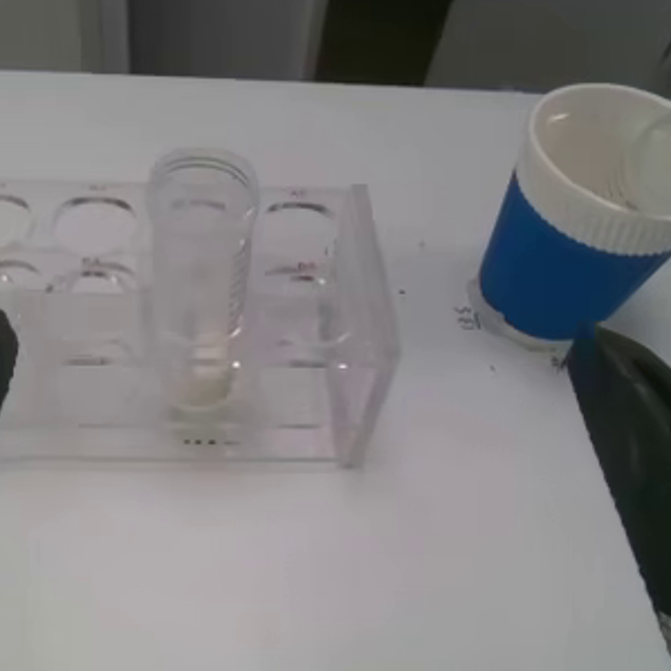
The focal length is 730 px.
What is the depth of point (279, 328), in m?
0.254
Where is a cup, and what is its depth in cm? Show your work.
Position in the image: (627, 164)
Edges: (569, 340), (654, 94)
Apparent size = √((654 - 569)² + (340 - 94)²) = 260 px
Physical size ≈ 10.1 cm
Distance from the camera = focal length × physical size / apparent size = 730 × 10.1 / 260 = 28.4 cm
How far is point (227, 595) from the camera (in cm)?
25.1
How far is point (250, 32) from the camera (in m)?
1.024
